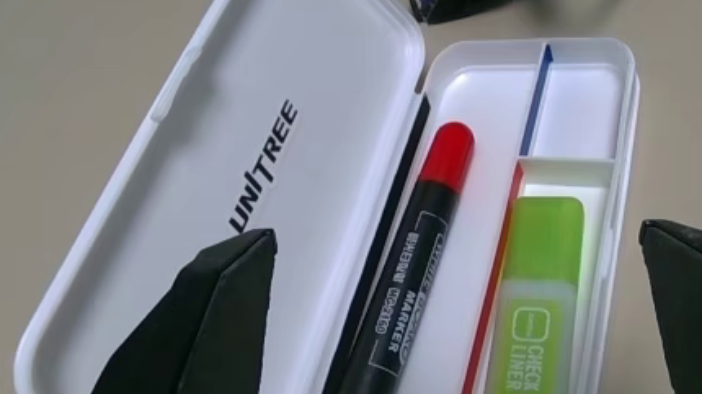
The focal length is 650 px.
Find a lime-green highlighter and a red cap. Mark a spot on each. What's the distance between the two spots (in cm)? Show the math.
Lime-green highlighter: at (534, 340), depth ≈ 20.4 cm
Red cap: at (448, 156), depth ≈ 25.4 cm
Gap in the image plane ≈ 6.8 cm
Depth gap = 25.4 − 20.4 = 5.0 cm
Distance = √(gap in the image plane² + depth gap²) = √(6.8² + 5.0²) = 8.4 cm
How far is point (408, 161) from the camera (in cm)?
26.5
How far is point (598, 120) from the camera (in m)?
0.255
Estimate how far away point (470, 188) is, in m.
0.254
